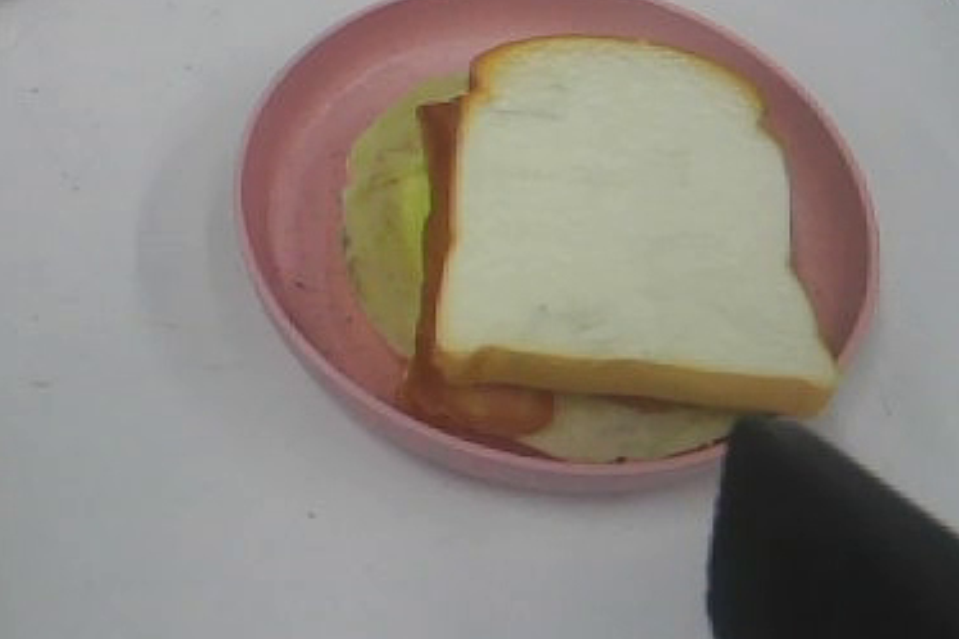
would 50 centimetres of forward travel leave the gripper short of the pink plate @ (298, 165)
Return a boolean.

false

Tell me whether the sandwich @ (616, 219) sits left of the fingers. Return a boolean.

false

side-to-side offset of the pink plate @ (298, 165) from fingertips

Estimate: 1.0 centimetres to the left.

